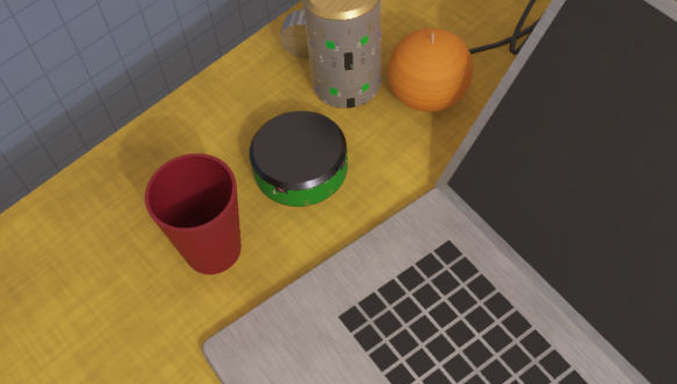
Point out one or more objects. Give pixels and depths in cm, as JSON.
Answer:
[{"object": "cup", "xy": [196, 203], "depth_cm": 60.5}, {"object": "can", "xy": [343, 34], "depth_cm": 61.0}]

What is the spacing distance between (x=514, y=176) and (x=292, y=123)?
0.195 m

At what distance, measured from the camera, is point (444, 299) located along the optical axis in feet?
1.887

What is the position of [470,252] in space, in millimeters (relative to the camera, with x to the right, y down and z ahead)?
(105, 48, 596)

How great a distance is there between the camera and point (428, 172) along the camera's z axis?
654 mm

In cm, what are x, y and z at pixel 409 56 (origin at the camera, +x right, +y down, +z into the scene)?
(6.1, -11.7, 64.3)

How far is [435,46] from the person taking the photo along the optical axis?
2.100ft

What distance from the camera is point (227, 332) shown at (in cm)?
56.7

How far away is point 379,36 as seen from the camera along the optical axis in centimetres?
64.5

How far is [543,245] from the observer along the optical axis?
1.863 ft

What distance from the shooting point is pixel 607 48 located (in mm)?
511

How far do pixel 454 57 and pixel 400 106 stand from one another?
0.255 ft

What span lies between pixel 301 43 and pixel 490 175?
0.786ft

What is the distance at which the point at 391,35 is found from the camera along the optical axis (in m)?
0.746
